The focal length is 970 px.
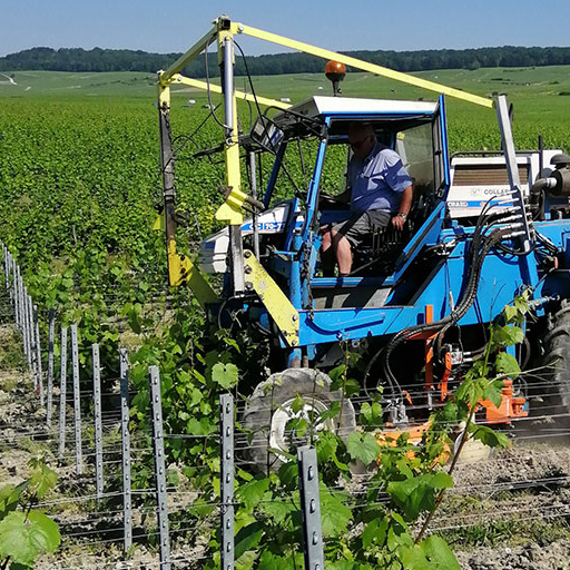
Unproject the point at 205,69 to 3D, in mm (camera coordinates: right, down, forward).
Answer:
(-507, -1387, 6291)

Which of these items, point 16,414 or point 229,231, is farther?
point 16,414

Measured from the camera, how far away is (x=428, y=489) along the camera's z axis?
9.38ft

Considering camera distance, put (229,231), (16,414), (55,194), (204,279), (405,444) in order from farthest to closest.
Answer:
(55,194) > (16,414) > (204,279) > (229,231) > (405,444)

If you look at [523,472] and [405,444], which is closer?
[405,444]

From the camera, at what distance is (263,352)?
24.0ft

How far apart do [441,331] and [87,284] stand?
5.37 meters

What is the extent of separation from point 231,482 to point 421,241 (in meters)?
3.08

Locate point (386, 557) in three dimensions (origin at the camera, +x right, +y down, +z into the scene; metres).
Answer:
(0.32, 0.85, 3.02)

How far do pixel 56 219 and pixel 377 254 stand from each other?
12213 millimetres

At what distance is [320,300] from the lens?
22.9 ft

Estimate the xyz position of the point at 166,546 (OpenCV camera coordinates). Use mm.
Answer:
(-622, 1381, 5207)

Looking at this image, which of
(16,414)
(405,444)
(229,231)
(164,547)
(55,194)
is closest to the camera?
(405,444)

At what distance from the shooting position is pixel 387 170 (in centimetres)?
696

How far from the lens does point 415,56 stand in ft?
252

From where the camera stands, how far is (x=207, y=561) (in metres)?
5.52

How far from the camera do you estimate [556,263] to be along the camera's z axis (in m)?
7.58

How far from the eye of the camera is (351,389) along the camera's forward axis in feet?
14.6

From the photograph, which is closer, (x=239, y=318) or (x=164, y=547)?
(x=164, y=547)

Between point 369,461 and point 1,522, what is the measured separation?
1.26 metres

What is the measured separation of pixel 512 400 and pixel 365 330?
1.33m

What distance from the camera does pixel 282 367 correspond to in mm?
7093

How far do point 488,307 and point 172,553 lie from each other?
3019 mm
